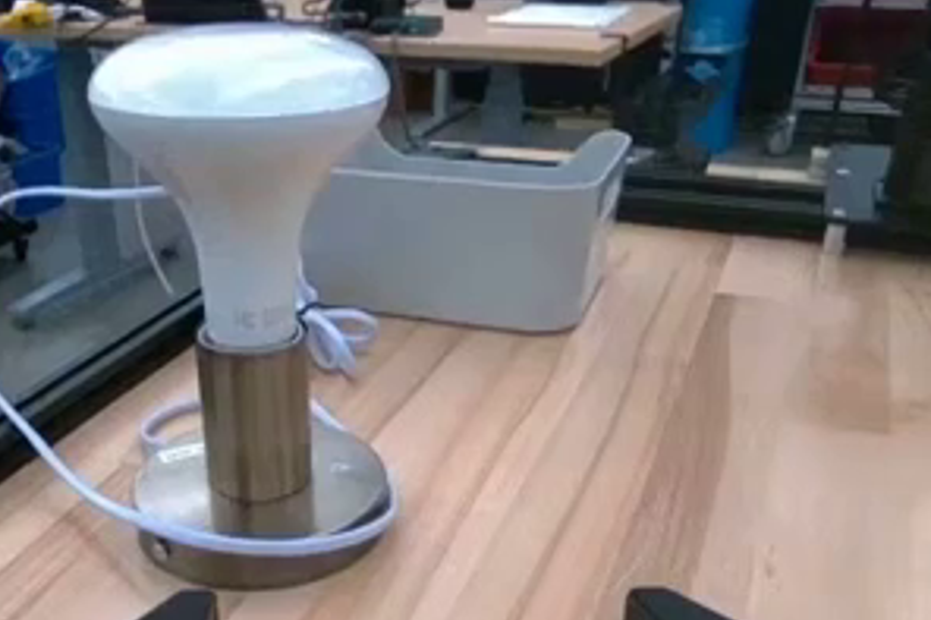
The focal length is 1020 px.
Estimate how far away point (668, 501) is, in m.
0.409
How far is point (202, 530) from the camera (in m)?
0.374
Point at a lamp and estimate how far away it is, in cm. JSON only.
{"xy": [243, 105], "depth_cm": 29.2}
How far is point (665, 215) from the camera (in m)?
0.725
